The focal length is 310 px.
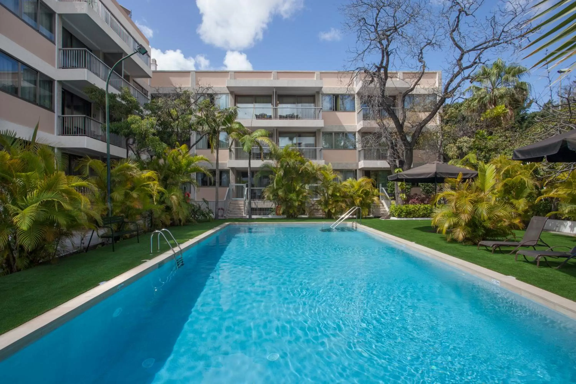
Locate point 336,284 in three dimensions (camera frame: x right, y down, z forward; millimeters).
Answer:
(1002, 1934, 6516)

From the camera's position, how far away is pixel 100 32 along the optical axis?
1490cm

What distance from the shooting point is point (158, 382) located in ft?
10.9

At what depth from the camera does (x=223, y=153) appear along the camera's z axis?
2355 cm

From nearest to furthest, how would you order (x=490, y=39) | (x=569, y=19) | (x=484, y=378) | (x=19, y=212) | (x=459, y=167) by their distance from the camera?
(x=569, y=19) < (x=484, y=378) < (x=19, y=212) < (x=459, y=167) < (x=490, y=39)

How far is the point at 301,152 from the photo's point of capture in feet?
72.1

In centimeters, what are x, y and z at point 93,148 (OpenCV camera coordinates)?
(-845, -190, 1356)

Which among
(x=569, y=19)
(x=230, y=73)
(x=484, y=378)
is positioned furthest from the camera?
(x=230, y=73)

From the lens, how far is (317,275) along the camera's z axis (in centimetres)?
722

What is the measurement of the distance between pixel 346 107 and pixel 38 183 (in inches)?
848

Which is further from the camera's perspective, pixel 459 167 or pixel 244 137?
pixel 244 137

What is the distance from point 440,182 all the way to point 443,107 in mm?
11325

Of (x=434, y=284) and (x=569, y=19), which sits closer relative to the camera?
(x=569, y=19)

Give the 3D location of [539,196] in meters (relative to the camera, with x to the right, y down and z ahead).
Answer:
(10.41, 0.17, 12.93)

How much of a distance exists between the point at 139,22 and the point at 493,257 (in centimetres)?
2399

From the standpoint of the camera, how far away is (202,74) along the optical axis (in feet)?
78.8

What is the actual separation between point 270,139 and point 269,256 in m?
13.2

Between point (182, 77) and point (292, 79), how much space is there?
27.7ft

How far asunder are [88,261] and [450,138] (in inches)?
857

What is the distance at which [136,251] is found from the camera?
851cm

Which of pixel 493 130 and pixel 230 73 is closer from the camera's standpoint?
pixel 493 130

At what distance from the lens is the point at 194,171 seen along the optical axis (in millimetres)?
16031

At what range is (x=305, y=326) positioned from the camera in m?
4.62
